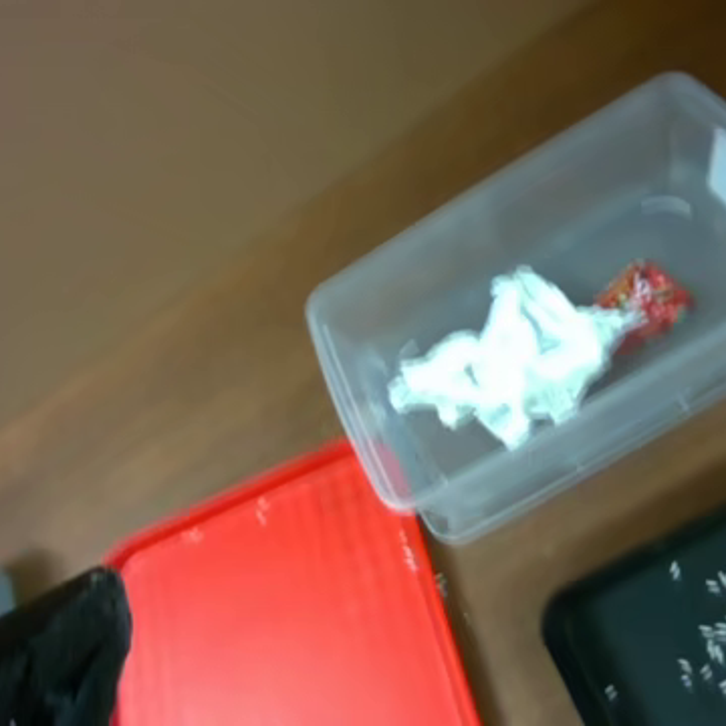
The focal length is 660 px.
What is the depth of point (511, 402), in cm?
46.5
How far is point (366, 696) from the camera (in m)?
0.456
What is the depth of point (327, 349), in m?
0.465
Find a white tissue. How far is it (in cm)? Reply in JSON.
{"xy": [509, 376], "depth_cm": 47.0}
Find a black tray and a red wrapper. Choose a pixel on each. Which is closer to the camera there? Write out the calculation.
Black tray: pixel (624, 616), depth ≈ 41.9 cm
Red wrapper: pixel (642, 291), depth ≈ 48.5 cm
Depths: 41.9 < 48.5
Answer: black tray
